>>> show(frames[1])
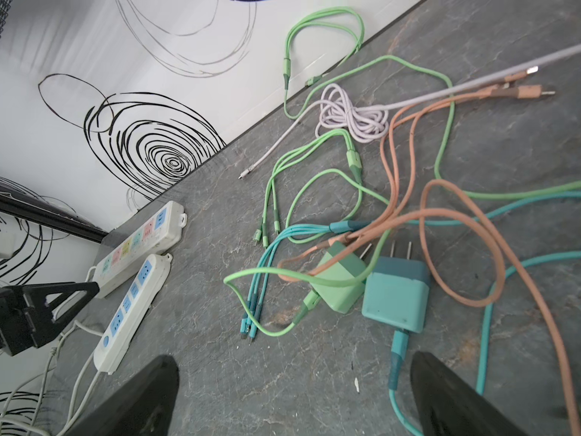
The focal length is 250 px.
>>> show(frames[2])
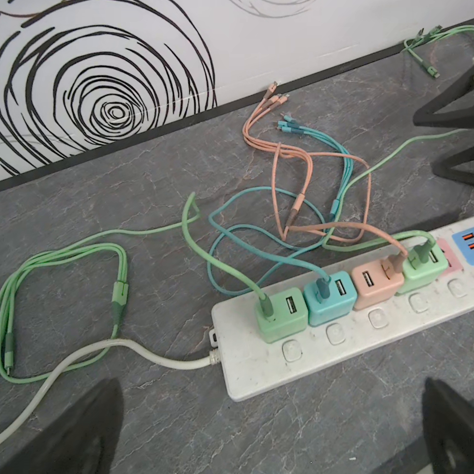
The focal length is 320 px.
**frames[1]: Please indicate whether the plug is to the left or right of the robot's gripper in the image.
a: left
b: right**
b

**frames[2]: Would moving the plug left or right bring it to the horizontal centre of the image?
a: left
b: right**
a

